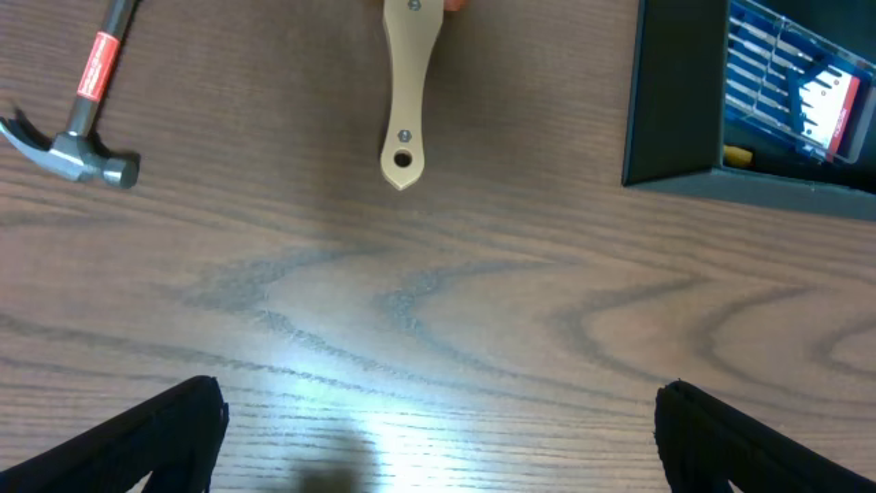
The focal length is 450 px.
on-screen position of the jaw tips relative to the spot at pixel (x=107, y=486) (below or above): Above
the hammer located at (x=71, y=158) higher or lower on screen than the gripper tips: Higher
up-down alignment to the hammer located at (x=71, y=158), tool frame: Up 1.4 cm
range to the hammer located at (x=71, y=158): 22.6 cm
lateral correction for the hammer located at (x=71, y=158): Left
